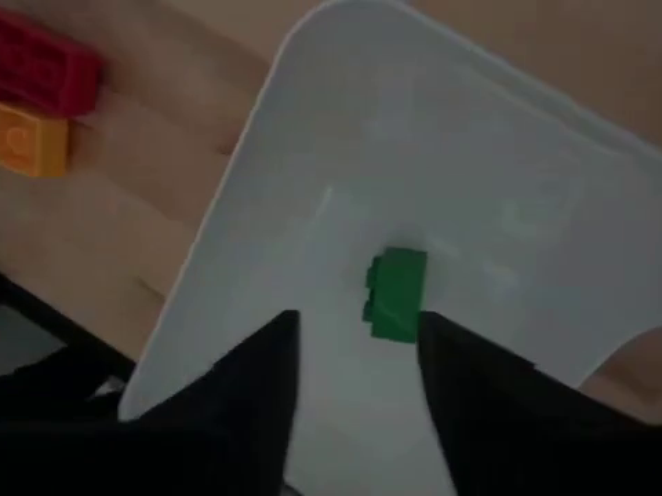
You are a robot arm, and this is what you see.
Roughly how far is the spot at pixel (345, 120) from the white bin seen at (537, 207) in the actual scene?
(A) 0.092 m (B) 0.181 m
A
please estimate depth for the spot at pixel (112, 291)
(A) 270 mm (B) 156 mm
A
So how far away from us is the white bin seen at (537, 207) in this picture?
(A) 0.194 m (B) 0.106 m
A
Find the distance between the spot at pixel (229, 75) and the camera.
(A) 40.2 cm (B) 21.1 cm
B
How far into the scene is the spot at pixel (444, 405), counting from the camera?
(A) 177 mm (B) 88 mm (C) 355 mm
B
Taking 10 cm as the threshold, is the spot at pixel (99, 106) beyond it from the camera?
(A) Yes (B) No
A
